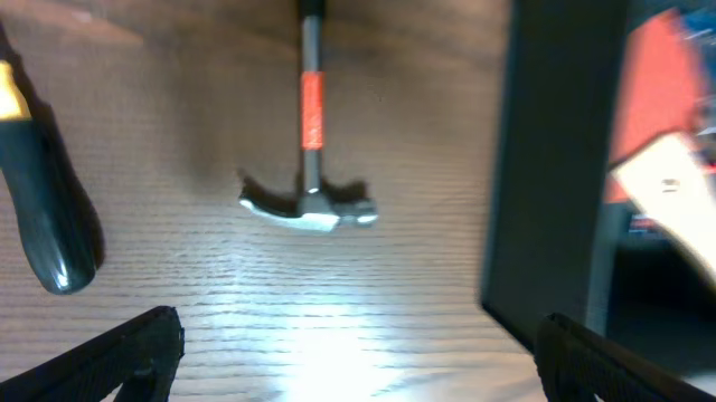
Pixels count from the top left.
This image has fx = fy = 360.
From the lens, the screwdriver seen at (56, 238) is about fifteen centimetres away.
Seen from the wrist camera, the screwdriver is offset from the fingertips by thirteen centimetres left.
